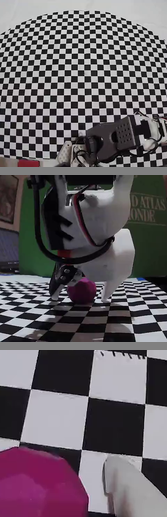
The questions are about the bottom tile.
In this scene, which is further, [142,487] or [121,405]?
[121,405]

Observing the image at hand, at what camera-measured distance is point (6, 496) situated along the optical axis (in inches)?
3.12

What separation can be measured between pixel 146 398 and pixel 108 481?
0.115ft

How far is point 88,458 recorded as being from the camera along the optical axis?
11.6 cm

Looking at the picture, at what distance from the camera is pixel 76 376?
126 millimetres

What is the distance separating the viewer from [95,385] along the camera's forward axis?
4.93 inches

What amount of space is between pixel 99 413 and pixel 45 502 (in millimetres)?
49

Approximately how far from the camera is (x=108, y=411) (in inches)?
4.81

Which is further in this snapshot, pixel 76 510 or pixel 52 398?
pixel 52 398

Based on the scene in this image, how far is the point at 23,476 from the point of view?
8.1 cm

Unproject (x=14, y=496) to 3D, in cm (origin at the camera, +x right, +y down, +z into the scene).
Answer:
(-1.5, 1.5, 7.9)

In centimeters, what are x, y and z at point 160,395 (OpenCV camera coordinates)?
(2.8, -1.3, 12.6)

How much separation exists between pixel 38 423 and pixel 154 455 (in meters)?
0.04

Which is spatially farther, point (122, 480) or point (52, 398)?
point (52, 398)

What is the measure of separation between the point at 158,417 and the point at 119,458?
24 mm

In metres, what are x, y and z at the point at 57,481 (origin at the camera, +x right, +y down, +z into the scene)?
(-0.006, 0.011, 0.085)

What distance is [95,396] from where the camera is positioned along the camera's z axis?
0.406 ft

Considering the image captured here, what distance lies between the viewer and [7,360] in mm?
126

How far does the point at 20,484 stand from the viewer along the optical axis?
80mm

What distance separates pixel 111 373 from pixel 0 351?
1.63 inches
